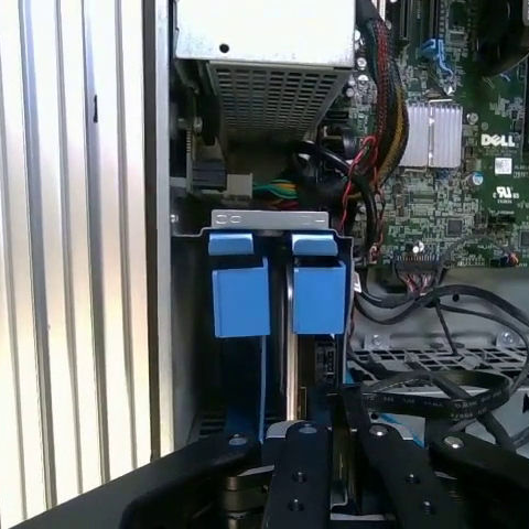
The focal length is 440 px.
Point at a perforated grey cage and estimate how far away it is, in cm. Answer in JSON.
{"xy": [278, 57], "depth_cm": 15.1}
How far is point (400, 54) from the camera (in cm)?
29.8
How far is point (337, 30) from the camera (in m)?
0.15
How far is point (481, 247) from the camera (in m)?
0.32
